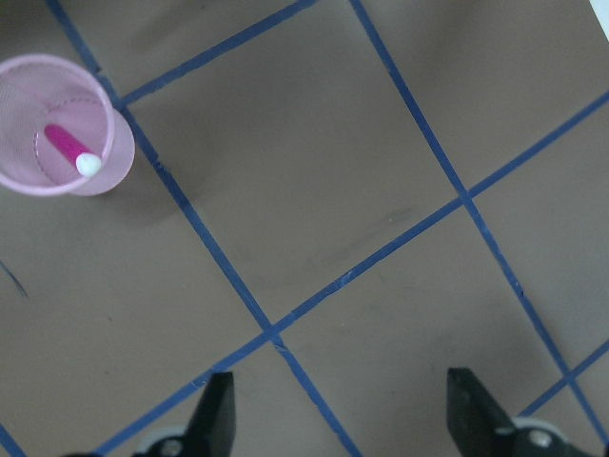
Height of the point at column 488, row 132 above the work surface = 0.000 m
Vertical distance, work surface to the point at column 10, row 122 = 0.057 m
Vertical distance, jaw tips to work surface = 0.263 m
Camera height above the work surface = 0.416 m
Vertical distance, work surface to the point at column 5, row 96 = 0.079 m
